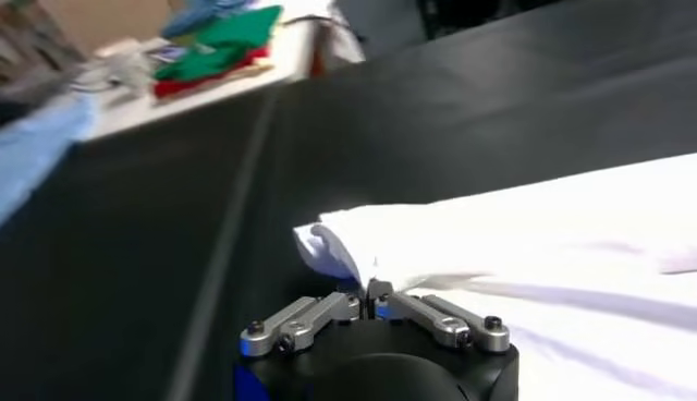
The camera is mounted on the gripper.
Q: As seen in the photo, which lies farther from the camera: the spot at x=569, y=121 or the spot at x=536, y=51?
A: The spot at x=536, y=51 is the more distant one.
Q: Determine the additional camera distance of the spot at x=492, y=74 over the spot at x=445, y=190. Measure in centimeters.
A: It's 7.8 cm deeper.
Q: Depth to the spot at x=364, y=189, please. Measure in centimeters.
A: 33.2 cm or so.
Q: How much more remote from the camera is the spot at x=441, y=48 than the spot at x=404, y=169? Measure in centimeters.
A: It's 11.6 cm farther away.
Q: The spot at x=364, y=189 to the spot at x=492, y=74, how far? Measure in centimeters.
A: approx 18.6 cm
